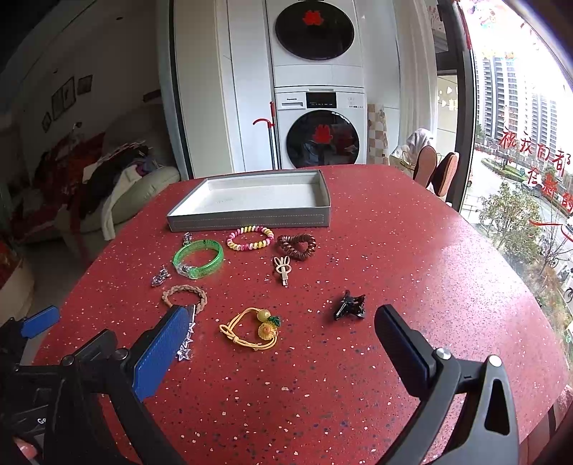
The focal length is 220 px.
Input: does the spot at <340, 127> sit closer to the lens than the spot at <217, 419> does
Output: no
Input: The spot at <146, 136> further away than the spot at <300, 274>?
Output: yes
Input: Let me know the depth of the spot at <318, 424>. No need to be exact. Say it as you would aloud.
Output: twelve centimetres
